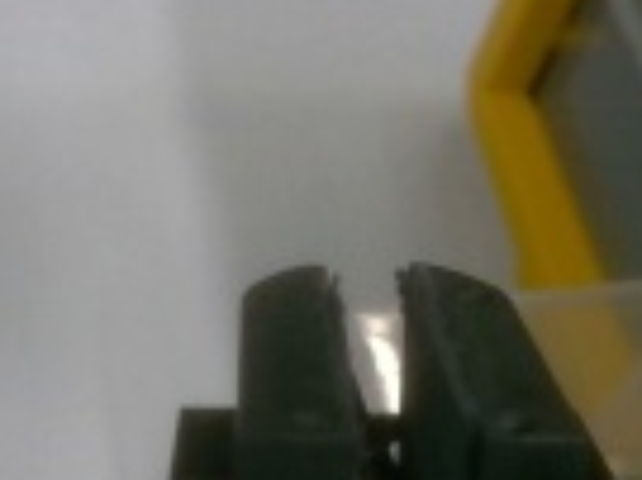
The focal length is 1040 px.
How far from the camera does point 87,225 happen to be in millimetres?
305

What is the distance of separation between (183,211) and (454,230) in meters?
0.087

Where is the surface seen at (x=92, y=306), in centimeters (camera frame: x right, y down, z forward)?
(-6.5, 1.9, 29.0)

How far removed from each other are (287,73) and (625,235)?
0.129 m

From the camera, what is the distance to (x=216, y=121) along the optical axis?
0.338 m

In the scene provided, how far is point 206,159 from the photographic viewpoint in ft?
1.079

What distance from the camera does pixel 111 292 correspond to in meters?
0.294

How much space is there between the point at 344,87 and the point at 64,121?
0.096m

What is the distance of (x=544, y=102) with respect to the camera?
1.091 ft

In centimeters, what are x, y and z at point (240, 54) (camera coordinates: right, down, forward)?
(-2.8, -6.3, 35.8)

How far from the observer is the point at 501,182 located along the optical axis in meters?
0.327

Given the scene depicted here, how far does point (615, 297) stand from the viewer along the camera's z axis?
197 mm

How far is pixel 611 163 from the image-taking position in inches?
11.73

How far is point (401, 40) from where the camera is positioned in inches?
14.89

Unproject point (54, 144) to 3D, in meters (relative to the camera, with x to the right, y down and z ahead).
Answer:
(-0.083, -0.029, 0.320)
